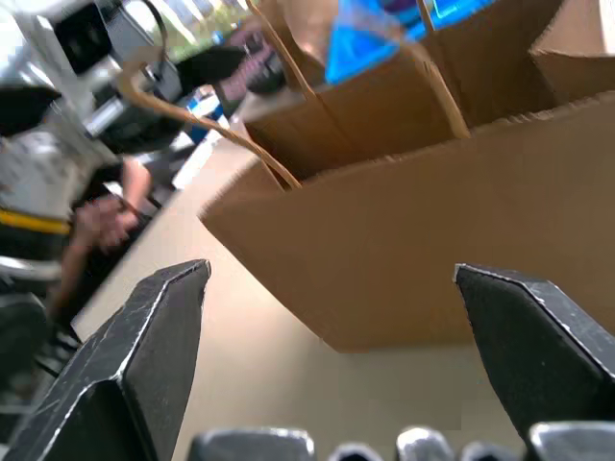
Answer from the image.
For my depth test, please say which of the surface at (546,114) and the surface at (162,311) is the farther object.
the surface at (546,114)

the depth at the surface at (186,85)?
267 mm

how far away is the surface at (426,184) from the camera in this shot
144 mm

Depth estimate for the surface at (503,352), please.
81 mm

